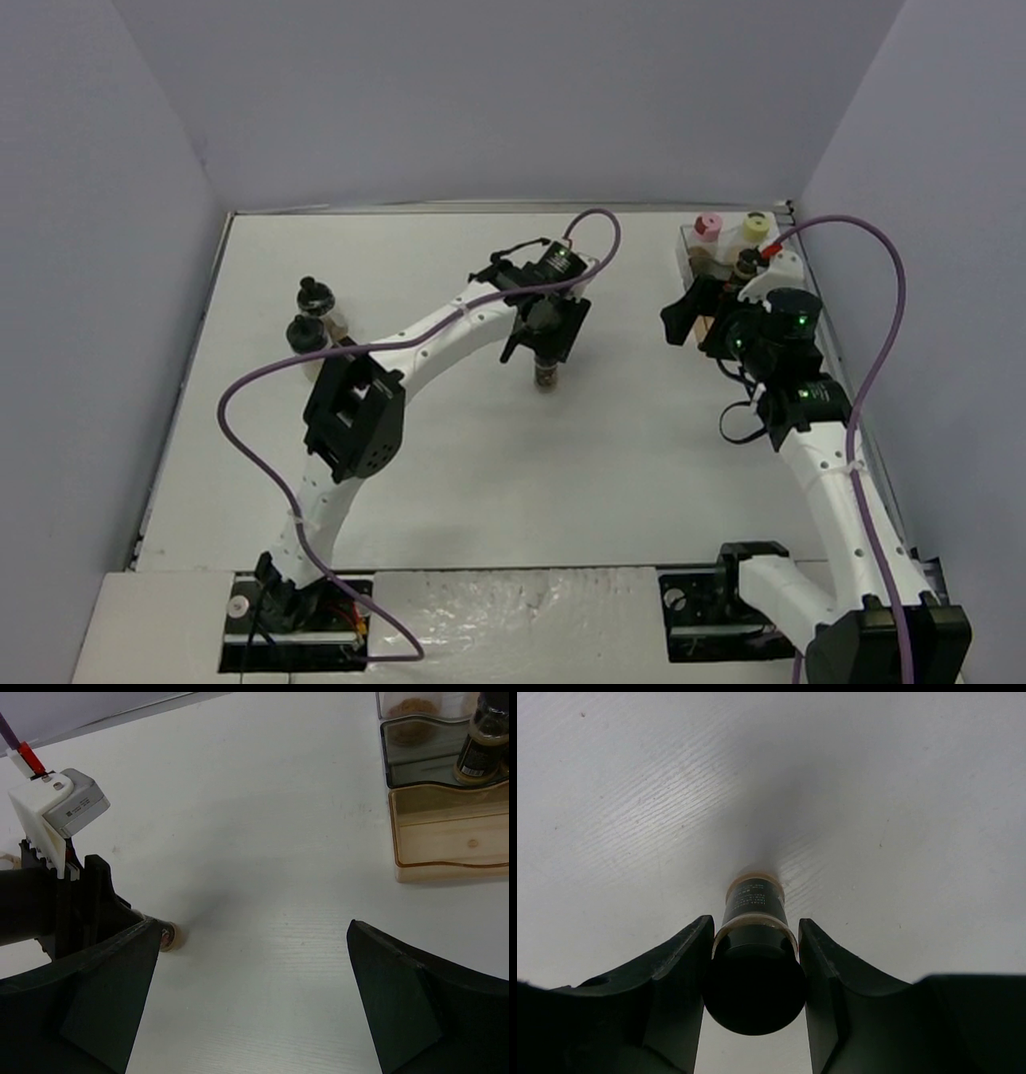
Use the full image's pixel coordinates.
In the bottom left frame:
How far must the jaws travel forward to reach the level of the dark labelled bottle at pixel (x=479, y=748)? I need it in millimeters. 194 mm
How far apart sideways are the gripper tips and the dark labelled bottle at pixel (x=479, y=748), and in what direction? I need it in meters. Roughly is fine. 0.20 m to the right
